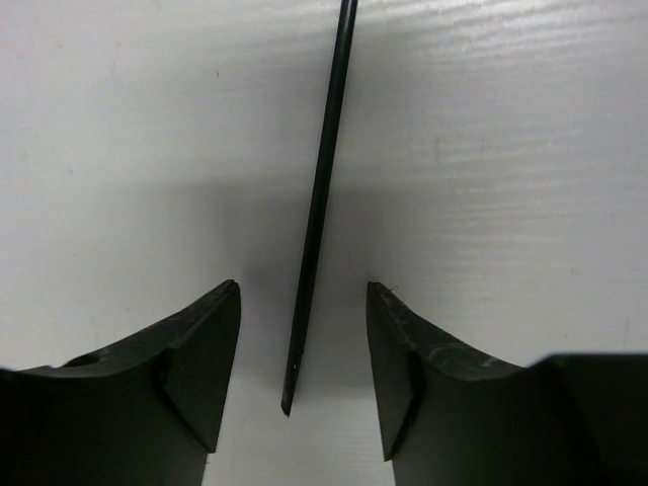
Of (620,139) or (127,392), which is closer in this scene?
(127,392)

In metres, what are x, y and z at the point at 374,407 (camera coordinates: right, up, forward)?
(0.026, -0.072, 0.176)

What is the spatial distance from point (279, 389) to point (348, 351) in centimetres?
3.9

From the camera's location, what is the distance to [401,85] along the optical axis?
0.119 metres

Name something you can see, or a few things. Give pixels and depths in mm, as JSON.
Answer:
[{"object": "thin black stick", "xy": [321, 203], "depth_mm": 137}]

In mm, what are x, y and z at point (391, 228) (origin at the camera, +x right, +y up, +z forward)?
(26, 6, 139)

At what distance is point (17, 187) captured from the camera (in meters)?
0.153

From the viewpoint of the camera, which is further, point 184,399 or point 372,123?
point 372,123

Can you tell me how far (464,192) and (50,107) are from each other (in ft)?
0.475

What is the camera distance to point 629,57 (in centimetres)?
10.8

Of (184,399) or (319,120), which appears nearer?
(184,399)

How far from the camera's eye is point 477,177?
12.8 centimetres

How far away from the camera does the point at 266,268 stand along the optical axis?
0.153 metres

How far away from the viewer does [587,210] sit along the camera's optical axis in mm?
127

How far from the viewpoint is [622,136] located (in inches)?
4.60

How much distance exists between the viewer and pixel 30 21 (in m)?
0.125

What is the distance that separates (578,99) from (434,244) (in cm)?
6.0

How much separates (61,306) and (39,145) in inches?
2.86
